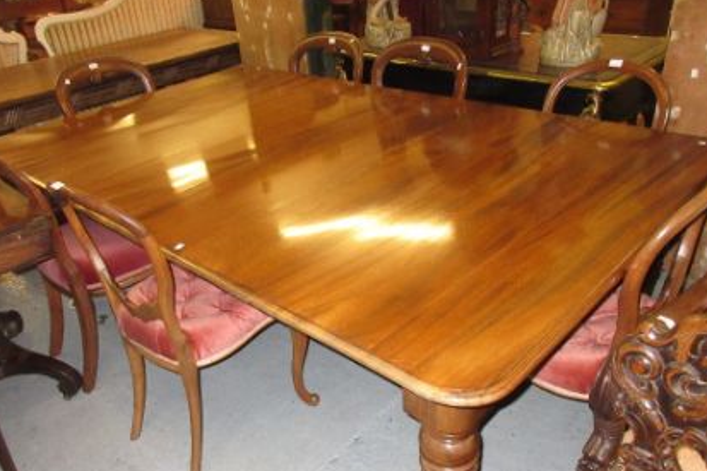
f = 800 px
Comparing how far the statue figurine at <576, 16> and the button-tufted seat cushion at <196, 319> are from the camera, the farther is the statue figurine.
Tip to tip, the button-tufted seat cushion at <196, 319> measures about 0.44 meters.
The distance between the lens and the mahogany dining table is 1.96 meters.
